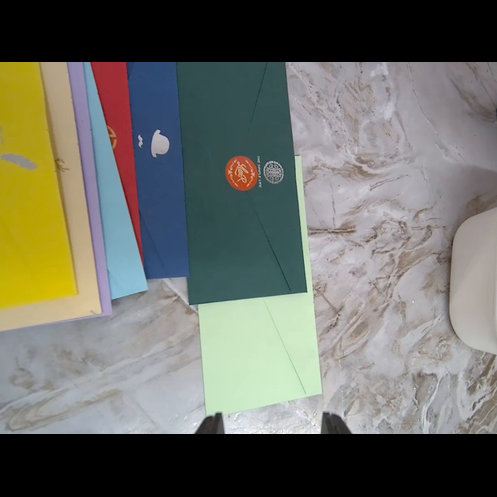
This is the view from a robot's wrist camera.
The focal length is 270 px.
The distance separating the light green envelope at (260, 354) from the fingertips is 6 inches.
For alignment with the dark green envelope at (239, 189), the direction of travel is left.
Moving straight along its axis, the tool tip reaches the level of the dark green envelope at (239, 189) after 8 inches.
